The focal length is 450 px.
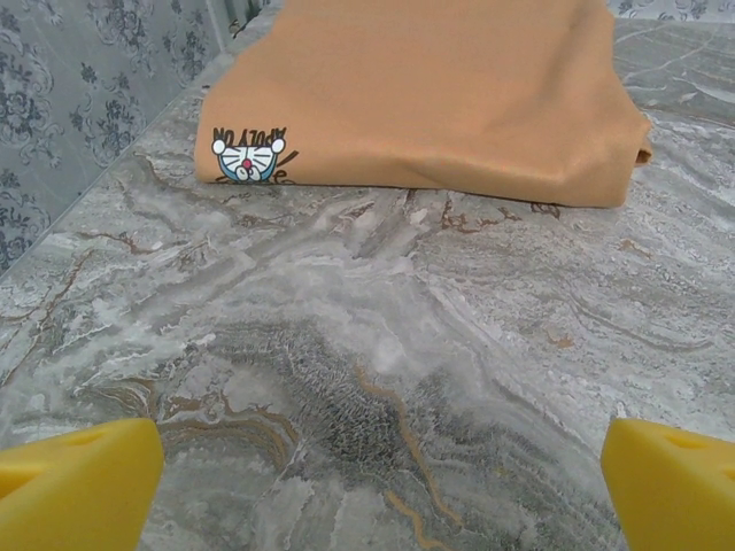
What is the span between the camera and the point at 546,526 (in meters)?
0.132

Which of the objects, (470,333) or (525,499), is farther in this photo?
(470,333)

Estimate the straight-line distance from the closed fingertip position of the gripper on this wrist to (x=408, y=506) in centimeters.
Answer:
5.8

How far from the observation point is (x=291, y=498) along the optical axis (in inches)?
5.54

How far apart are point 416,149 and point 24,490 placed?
180 millimetres

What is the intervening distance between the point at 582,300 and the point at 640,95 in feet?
0.550

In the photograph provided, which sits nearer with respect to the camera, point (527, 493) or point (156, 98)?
point (527, 493)

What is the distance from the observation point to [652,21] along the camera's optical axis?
12.97 inches

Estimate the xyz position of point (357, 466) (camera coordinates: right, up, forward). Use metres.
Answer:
(-0.005, -0.062, 0.146)

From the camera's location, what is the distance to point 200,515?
139 millimetres

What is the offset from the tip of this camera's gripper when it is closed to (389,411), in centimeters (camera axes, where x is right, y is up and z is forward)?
(0.5, -1.2, 6.4)

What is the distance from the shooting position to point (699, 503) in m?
0.066

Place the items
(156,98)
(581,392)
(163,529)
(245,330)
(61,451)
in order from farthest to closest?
(156,98) → (245,330) → (581,392) → (163,529) → (61,451)

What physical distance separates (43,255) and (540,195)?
23.5 cm

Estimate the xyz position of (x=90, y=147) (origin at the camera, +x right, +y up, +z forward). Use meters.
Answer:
(-0.199, 0.091, 0.313)

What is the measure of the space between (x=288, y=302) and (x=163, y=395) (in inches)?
2.29

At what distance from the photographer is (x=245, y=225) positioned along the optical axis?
218 mm

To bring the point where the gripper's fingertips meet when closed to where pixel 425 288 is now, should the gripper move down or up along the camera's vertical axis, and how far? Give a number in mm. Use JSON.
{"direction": "up", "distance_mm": 30}

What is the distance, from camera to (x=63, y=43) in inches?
11.06

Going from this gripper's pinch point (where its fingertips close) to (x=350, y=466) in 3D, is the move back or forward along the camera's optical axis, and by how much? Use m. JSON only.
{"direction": "forward", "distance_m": 0.053}

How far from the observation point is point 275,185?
0.235 meters

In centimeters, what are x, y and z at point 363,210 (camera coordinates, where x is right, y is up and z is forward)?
(-0.5, 3.2, 22.0)

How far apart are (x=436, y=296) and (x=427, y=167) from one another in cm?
6.1

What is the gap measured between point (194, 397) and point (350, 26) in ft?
0.818

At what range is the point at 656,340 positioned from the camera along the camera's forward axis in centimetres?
16.8

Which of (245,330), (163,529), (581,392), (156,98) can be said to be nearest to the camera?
(163,529)

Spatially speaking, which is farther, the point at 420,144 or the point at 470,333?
the point at 420,144
